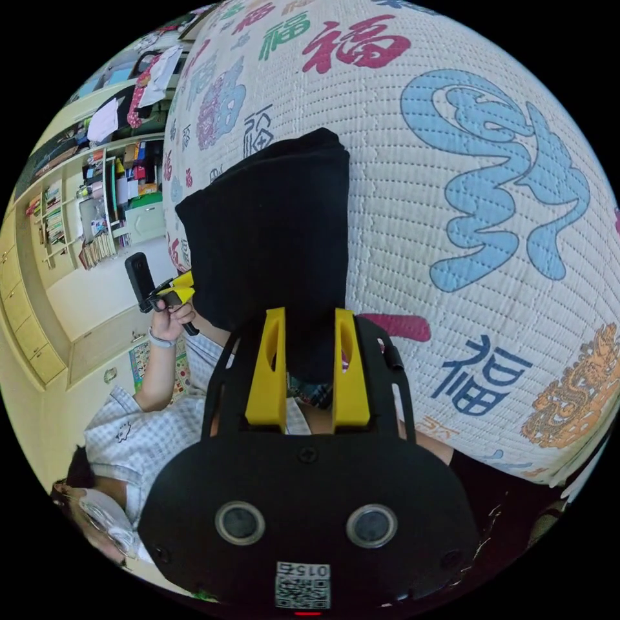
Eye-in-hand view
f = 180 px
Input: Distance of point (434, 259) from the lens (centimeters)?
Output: About 12.0 cm.
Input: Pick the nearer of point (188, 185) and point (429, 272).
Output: Point (429, 272).
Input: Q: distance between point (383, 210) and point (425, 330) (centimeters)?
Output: About 11.3 cm.
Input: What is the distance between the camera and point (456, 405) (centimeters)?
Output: About 15.0 cm.
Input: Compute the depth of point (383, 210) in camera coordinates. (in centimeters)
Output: About 13.2 cm.
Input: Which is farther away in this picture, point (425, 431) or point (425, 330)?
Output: Point (425, 431).
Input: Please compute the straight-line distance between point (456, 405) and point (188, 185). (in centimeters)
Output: About 69.3 cm.
